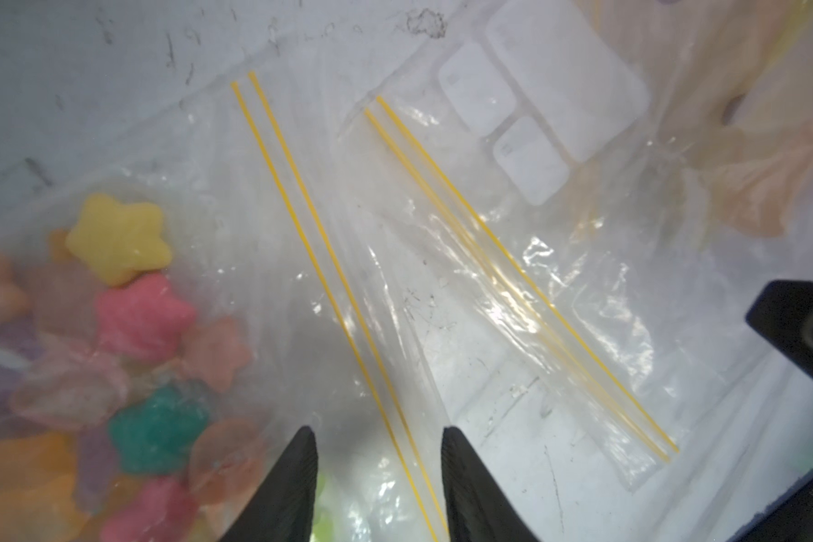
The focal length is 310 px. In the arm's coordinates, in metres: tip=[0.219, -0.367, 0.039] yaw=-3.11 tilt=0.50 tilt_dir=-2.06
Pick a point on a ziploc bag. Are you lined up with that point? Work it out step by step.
Ziploc bag: at (611, 199)
Spot straight below the gripper: (370, 413)
Offset right in the picture ≈ 0.103 m
Offset up in the picture ≈ 0.077 m
Picture right, in the arm's axes = (cos(yaw), sin(yaw)) = (cos(-3.11), sin(-3.11)) = (-1.000, -0.032)
Picture up, in the arm's axes = (-sin(yaw), cos(yaw)) = (0.032, -1.000)
Move = offset right * picture right + offset up * picture up = 0.103 * (-1.000, -0.032) + 0.077 * (0.032, -1.000) = (-0.101, -0.080) m
Target = tip + move = (0.219, -0.367) + (-0.101, -0.080) = (0.118, -0.447) m
Length of the move = sqrt((-0.101)^2 + (-0.080)^2) = 0.129 m
Lined up (within 0.02 m)? 0.129 >= 0.02, so no
